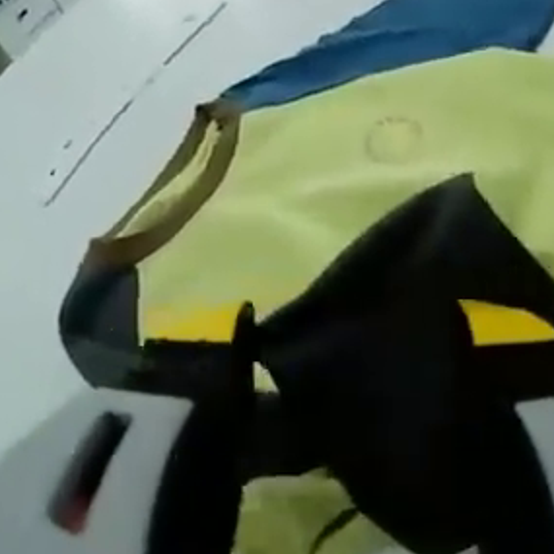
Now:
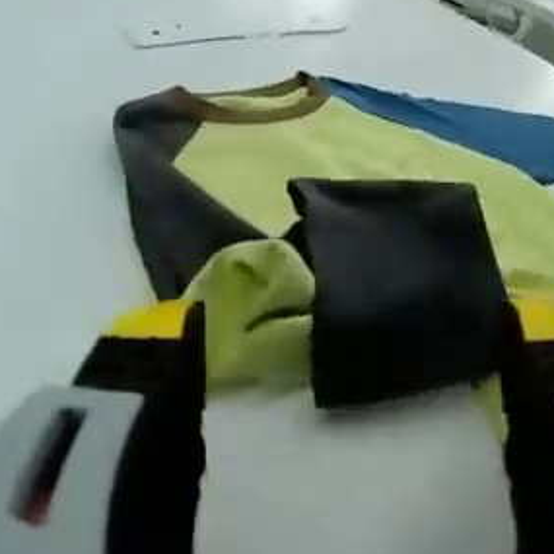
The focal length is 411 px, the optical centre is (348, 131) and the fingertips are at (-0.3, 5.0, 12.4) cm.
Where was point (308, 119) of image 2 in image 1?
[233, 171]
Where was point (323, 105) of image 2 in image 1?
[240, 136]
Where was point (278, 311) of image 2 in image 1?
[331, 525]
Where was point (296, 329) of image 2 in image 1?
[357, 527]
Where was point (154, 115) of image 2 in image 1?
[93, 294]
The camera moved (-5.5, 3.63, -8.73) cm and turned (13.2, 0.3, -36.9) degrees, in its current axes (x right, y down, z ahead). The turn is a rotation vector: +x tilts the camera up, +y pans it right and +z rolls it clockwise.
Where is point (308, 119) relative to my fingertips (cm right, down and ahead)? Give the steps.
Same point in image 1: (233, 171)
Lens distortion: small
Without the rotation = (233, 171) rotated by (-13.2, -0.3, 36.9) degrees = (197, 182)
Shift in x = 197 - 308 = -111 px
Pixels from centre = 197 - 348 = -151 px
Depth = (focal length * move right - pixels from centre * move ahead) / shift = (411 * (-5.5) - (-151) * (-8.73)) / (-111) = (-2260.5 - 1318.23) / (-111) = -3578.73 / (-111) = 32.2 cm
Right of the camera = (x - centre x) * depth / focal length = (308 - 348) * 32.2 / 411 = -3.1 cm
Down from the camera = (y - centre y) * depth / focal length = (119 - 131) * 32.2 / 411 = -0.9 cm
From the fingertips = (right, down, depth) - fingertips = (-3.1, -0.9, 32.2) - (-0.3, 5.0, 12.4) = (-2.8, -5.9, 19.8) cm
Would the fingertips close on that exact spot? no
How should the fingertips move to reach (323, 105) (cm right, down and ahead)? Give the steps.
Same point in image 1: (240, 136)
Lens distortion: small
Without the rotation = (240, 136) rotated by (-13.2, -0.3, 36.9) degrees = (226, 158)
Shift in x = 226 - 323 = -97 px
Pixels from centre = 226 - 348 = -122 px
Depth = (focal length * move right - pixels from centre * move ahead) / shift = (411 * (-5.5) - (-122) * (-8.73)) / (-97) = (-2260.5 - 1065.06) / (-97) = -3325.56 / (-97) = 34.3 cm
Right of the camera = (x - centre x) * depth / focal length = (323 - 348) * 34.3 / 411 = -2.1 cm
Down from the camera = (y - centre y) * depth / focal length = (105 - 131) * 34.3 / 411 = -2.2 cm
From the fingertips = (right, down, depth) - fingertips = (-2.1, -2.2, 34.3) - (-0.3, 5.0, 12.4) = (-1.8, -7.2, 21.9) cm
Would the fingertips close on that exact spot? no
